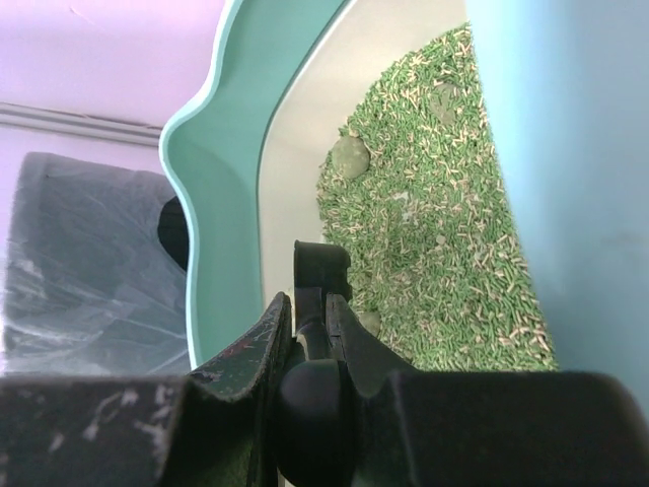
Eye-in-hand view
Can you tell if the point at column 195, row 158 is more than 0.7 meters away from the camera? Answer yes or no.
no
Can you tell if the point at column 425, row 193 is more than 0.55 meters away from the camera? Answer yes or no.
no
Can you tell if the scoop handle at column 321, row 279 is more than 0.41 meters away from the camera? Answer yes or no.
no
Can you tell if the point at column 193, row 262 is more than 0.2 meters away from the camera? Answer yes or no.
yes
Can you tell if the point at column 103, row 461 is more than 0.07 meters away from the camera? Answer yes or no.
no
